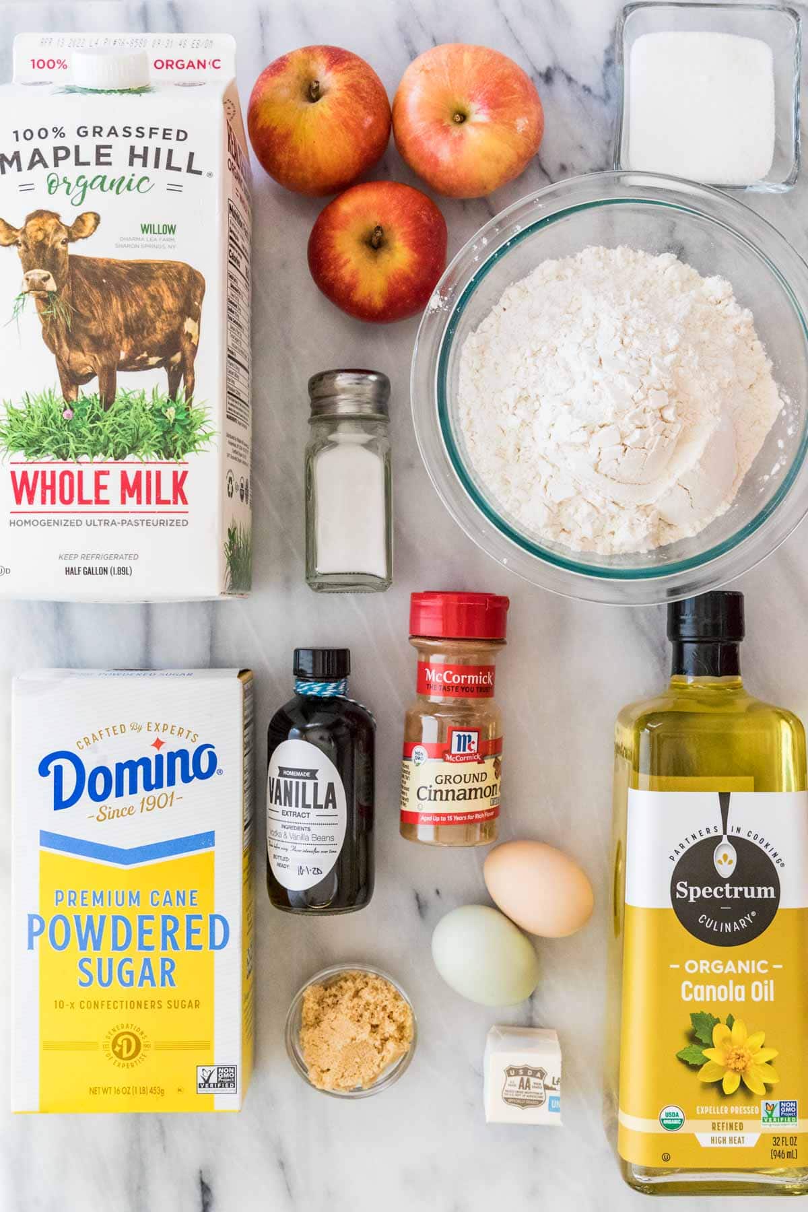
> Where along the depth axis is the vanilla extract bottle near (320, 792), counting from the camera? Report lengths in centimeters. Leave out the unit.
48.2
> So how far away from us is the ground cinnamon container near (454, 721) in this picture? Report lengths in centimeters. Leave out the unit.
49.4
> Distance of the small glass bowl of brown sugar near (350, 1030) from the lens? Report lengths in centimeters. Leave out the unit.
50.2
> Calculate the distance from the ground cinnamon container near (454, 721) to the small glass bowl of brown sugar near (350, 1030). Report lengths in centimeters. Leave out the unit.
13.8
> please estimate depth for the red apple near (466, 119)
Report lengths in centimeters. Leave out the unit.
48.8
